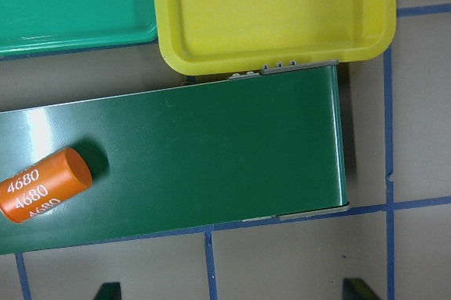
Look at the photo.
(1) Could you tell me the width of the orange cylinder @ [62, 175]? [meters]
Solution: 0.046
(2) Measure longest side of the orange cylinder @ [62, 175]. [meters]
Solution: 0.097
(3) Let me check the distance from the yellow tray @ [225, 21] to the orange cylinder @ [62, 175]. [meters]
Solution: 0.252
